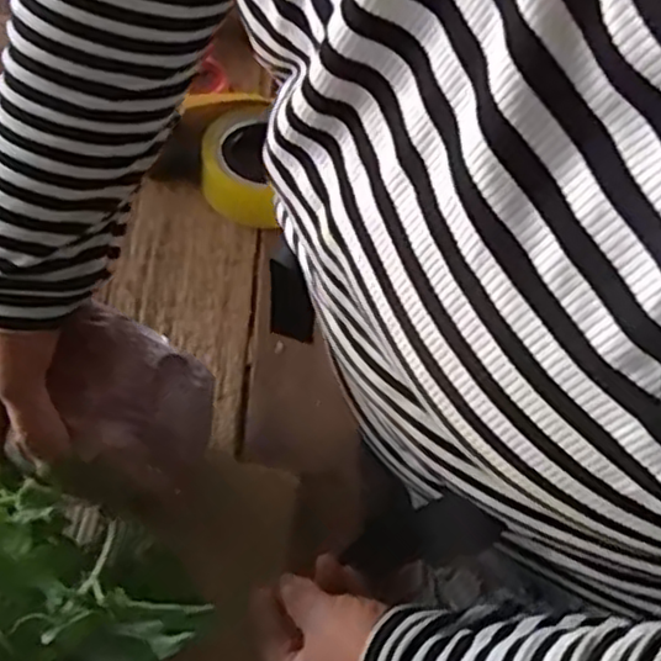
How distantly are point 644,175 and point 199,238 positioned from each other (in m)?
0.557

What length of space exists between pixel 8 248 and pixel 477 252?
0.274 m

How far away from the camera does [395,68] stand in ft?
0.629

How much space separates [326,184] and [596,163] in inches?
3.48

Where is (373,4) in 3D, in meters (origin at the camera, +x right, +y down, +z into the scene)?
(0.010, -0.078, 0.188)

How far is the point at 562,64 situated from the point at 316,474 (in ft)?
1.466

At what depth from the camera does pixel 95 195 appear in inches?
15.23

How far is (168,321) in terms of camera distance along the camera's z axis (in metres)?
0.637

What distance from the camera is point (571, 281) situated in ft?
0.574

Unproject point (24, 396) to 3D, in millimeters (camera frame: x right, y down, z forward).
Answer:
(-157, 33, 406)

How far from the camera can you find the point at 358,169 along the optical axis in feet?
0.714

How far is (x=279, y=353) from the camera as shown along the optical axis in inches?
25.07

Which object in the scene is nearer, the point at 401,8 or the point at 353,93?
the point at 401,8

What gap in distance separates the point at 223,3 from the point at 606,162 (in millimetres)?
248

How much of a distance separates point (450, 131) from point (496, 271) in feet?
0.111

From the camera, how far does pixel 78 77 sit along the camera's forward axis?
0.358 metres

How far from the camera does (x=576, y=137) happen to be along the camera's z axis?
0.165 m

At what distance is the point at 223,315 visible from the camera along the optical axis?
65.3cm

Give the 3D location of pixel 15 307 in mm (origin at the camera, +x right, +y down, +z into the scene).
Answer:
(-161, -12, 399)
